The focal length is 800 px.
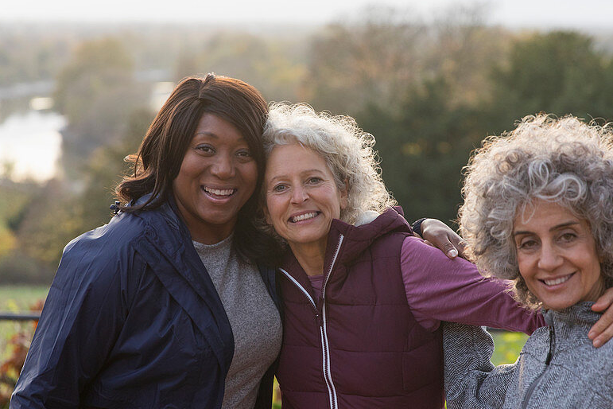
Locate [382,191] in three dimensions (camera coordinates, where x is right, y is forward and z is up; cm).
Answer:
(24, 258, 4)

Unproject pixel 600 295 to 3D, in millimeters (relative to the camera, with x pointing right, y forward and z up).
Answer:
(661, 1793, -204)

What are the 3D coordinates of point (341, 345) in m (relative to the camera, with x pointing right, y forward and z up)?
(0.10, 2.27, -0.40)

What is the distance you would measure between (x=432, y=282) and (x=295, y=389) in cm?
52

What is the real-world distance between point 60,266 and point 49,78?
66796 millimetres

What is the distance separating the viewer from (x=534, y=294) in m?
1.86

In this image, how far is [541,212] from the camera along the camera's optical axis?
5.76 feet

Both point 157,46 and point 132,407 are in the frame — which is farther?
point 157,46

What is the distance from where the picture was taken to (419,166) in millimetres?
27812

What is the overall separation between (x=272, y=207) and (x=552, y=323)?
90 cm

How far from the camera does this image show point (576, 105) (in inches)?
1288

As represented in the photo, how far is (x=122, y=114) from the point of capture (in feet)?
149

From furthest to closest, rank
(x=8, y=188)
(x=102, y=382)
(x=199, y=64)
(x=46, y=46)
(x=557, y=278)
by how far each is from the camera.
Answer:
1. (x=46, y=46)
2. (x=199, y=64)
3. (x=8, y=188)
4. (x=102, y=382)
5. (x=557, y=278)

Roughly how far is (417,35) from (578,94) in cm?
1178

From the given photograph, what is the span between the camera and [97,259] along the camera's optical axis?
215 cm

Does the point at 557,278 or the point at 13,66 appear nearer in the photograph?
the point at 557,278

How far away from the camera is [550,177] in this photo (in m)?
1.74

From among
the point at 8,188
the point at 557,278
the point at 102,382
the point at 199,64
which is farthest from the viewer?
the point at 199,64

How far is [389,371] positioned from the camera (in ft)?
7.31

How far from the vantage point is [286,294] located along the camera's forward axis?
2438 mm

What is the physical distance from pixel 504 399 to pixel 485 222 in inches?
21.3

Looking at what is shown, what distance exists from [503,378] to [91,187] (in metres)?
25.3
